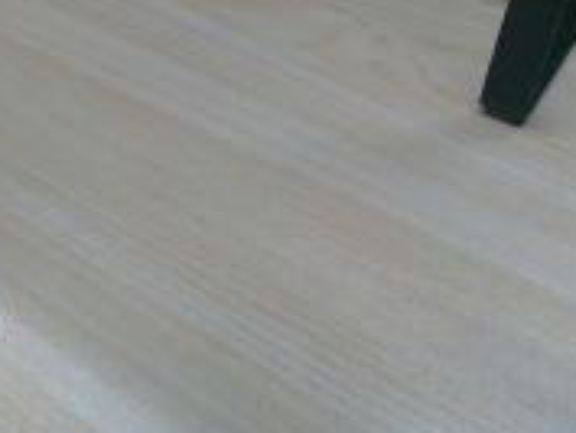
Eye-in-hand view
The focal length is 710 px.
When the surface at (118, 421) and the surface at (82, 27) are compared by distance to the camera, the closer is the surface at (118, 421).
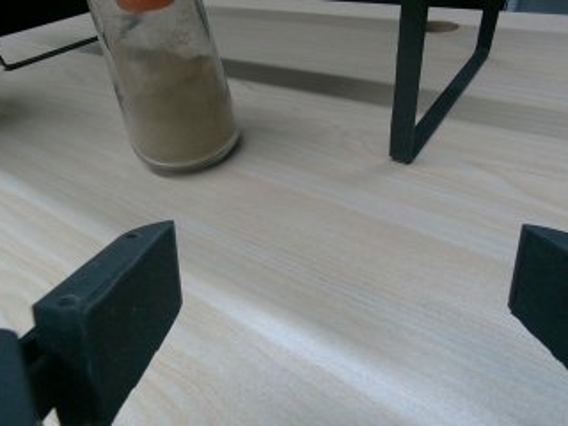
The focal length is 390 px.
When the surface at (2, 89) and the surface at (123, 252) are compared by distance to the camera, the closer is the surface at (123, 252).
